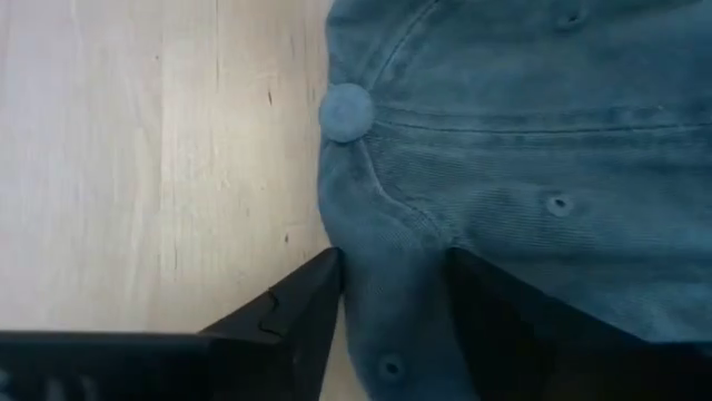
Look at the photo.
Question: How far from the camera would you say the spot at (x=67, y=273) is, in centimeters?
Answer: around 9.7 centimeters

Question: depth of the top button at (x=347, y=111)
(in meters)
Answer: around 0.109 meters

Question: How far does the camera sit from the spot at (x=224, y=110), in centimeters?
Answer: around 10.9 centimeters

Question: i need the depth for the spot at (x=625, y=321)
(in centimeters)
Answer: around 9.7 centimeters

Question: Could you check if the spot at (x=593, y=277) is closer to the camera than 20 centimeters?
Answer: yes

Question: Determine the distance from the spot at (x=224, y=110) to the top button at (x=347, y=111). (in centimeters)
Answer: around 3.7 centimeters

